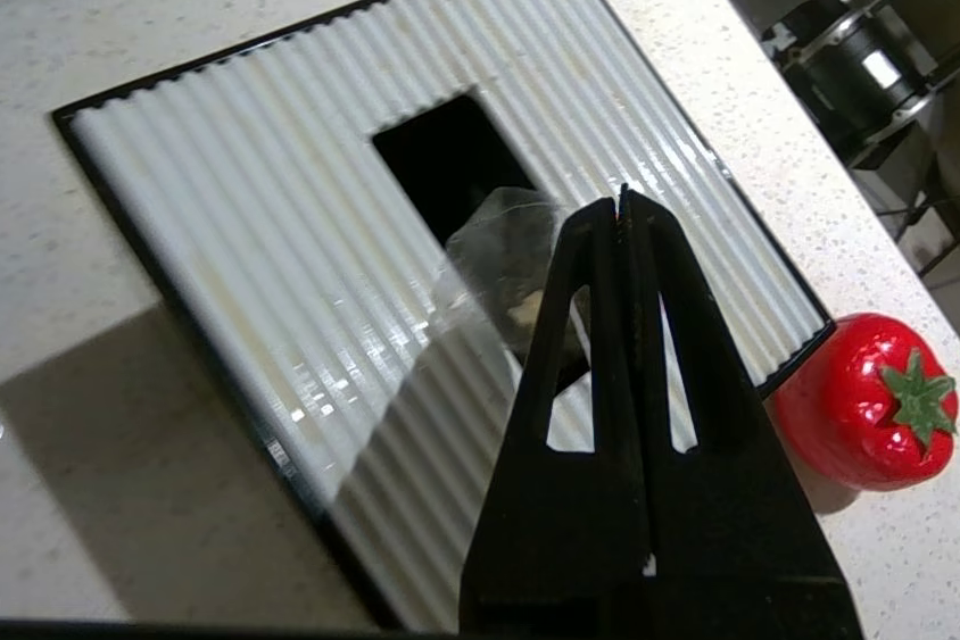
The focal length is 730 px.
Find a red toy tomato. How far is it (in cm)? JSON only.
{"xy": [869, 405], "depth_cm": 30.2}
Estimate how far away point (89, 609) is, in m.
0.23
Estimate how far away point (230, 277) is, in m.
0.14
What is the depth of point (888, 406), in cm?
30.3
